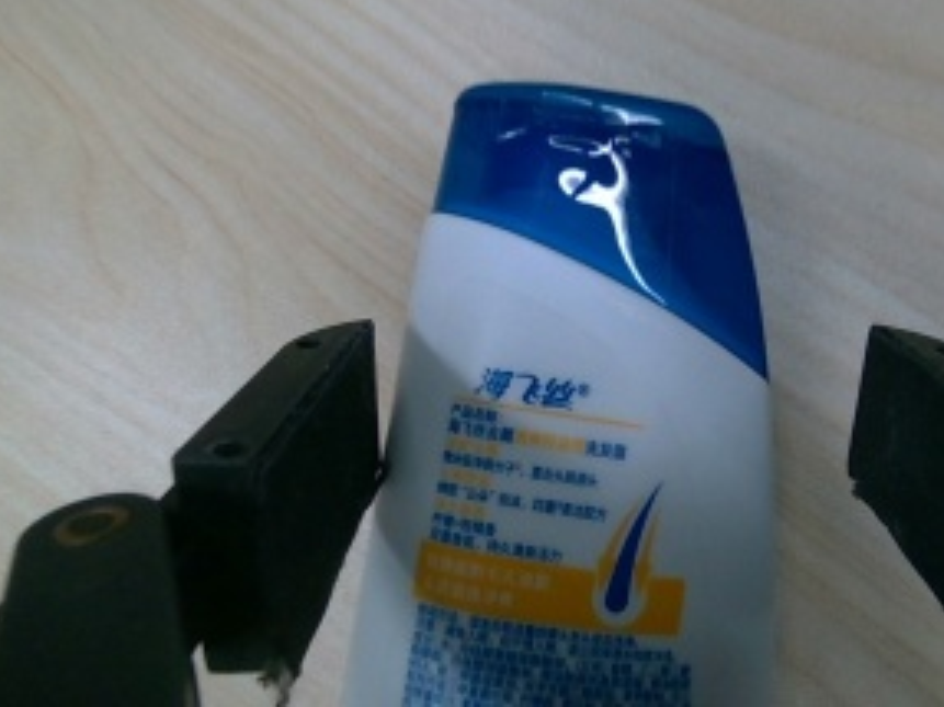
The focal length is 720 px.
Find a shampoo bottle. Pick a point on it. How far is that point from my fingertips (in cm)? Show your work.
Where the fingertips would meet: pixel (601, 354), depth ≈ 11.2 cm
Shampoo bottle: pixel (590, 462), depth ≈ 9.2 cm
Forward = object depth − fingertip depth = 9.2 − 11.2 = -2.0 cm
Right of the fingertips ≈ -0.3 cm
Down from the fingertips ≈ 1.3 cm
Distance = √(forward² + right² + down²) = √((-2.0)² + (-0.3)² + 1.3²) = 2.4 cm
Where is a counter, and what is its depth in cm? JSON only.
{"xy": [97, 248], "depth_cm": 13.7}
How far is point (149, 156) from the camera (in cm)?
13.8
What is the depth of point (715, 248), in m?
0.10
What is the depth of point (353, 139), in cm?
13.6
